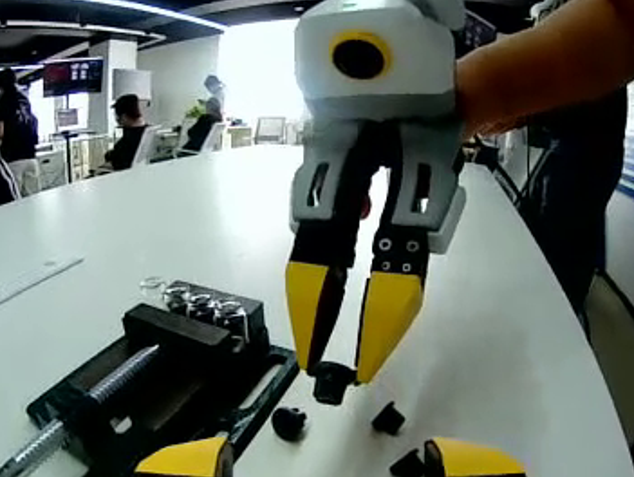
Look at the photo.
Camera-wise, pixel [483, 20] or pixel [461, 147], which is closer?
pixel [461, 147]
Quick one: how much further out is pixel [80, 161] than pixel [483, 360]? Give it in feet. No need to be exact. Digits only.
15
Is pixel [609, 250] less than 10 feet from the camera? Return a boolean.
true
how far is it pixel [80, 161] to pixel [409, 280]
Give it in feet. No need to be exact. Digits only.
20
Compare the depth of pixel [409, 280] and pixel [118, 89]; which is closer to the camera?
pixel [409, 280]
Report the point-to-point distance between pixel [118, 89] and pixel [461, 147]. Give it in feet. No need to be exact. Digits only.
14
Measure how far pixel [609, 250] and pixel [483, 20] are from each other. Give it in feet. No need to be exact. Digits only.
6
